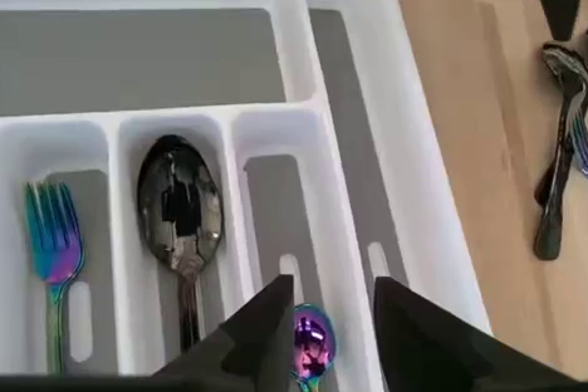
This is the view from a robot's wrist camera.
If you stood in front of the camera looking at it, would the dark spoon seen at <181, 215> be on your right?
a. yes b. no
a. yes
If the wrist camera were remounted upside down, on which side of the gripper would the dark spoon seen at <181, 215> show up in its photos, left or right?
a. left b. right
b. right
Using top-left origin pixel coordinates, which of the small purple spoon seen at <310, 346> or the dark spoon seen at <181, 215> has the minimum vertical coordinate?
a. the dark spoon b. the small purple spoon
a. the dark spoon
